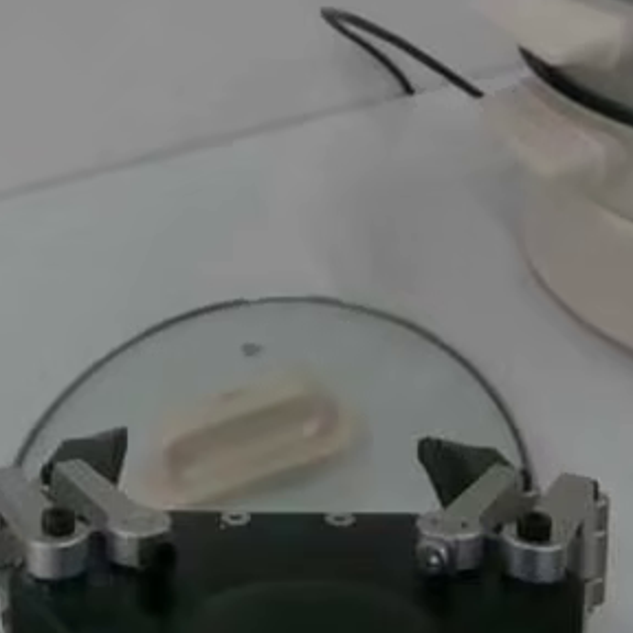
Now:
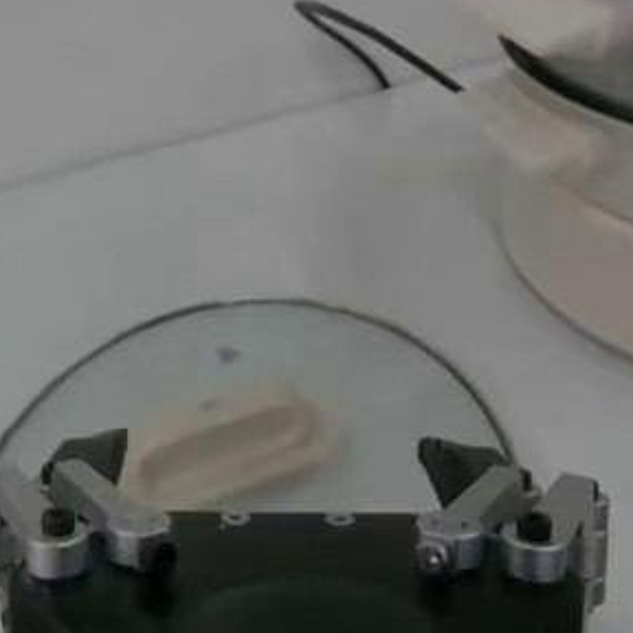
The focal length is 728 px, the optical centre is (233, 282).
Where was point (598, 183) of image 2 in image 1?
[613, 188]
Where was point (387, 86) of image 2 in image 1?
[411, 93]
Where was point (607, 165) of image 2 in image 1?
[622, 171]
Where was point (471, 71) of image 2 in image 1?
[491, 78]
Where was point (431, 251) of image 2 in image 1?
[451, 253]
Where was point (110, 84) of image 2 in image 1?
[140, 88]
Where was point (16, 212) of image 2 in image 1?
[47, 211]
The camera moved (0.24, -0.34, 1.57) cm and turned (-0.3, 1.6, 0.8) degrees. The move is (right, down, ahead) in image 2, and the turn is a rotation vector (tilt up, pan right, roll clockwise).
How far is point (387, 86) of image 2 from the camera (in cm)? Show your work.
Match in image 1: (411, 93)
Lens distortion: small
Without the rotation = (411, 93) rotated by (0.3, -1.6, -0.8) degrees = (387, 88)
Parallax in y = 88 - 86 = 2 px, too small to triangulate
Depth ≈ 69.3 cm
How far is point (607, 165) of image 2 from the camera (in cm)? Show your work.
Match in image 1: (622, 171)
Lens distortion: small
Without the rotation = (622, 171) rotated by (0.3, -1.6, -0.8) degrees = (595, 164)
Parallax in x = 595 - 607 = -12 px
Pixels from centre = 595 - 233 = 362 px
Depth = (focal length · move right - pixels from centre · move ahead) / parallax = (728 · 0.24 - 362 · 1.57) / (-12) = (174.72 - 568.34) / (-12) = -393.62 / (-12) = 32.8 cm
